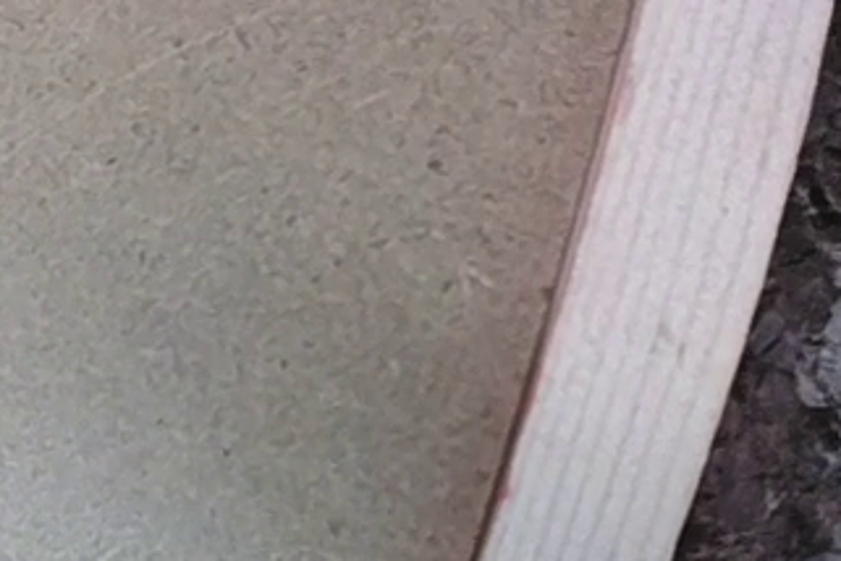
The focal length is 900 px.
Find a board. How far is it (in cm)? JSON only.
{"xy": [713, 87], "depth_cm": 6.6}
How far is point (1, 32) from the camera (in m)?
0.093
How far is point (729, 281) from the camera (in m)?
0.068
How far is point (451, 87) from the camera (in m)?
0.082
